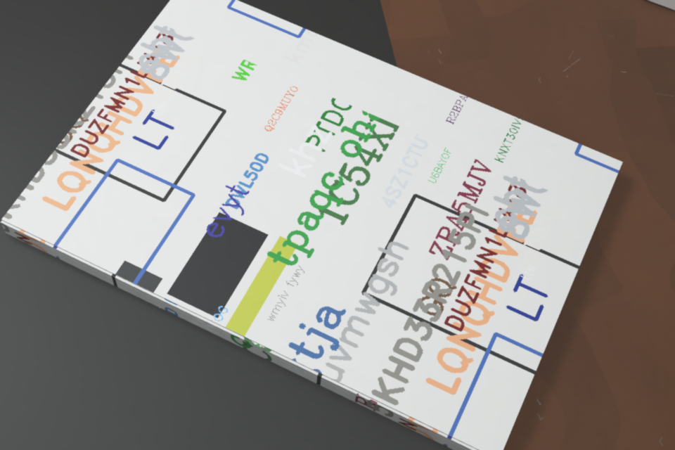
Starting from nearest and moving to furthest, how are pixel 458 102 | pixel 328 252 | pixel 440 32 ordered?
1. pixel 328 252
2. pixel 458 102
3. pixel 440 32

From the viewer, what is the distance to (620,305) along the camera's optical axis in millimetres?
465

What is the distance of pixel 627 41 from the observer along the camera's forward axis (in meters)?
0.542

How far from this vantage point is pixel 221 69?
1.653 feet

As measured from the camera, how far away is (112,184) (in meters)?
0.468

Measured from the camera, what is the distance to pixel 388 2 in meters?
0.546

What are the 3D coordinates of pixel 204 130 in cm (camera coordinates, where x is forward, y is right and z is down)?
(48.5, -6.3, -4.5)

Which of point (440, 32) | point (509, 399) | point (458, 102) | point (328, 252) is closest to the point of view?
point (509, 399)

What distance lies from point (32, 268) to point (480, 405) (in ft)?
0.671

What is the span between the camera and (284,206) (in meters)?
0.467

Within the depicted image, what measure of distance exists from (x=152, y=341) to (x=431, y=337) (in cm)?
12.0

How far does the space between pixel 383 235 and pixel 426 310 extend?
0.041m

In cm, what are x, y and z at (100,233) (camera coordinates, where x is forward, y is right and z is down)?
(45.5, -10.5, 0.4)

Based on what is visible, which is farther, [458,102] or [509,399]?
[458,102]

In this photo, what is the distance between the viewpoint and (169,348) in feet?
1.449

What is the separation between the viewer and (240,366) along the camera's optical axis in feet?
1.442

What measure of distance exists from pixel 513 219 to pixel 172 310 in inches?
6.27

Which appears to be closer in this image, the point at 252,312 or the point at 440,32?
the point at 252,312

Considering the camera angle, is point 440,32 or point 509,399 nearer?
point 509,399

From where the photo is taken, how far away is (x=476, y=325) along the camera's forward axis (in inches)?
17.47

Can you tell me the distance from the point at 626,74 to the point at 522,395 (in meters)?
0.195

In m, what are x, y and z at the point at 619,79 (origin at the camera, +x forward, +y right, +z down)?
(0.529, 0.145, -0.075)

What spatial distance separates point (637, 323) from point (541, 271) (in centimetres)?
4.9
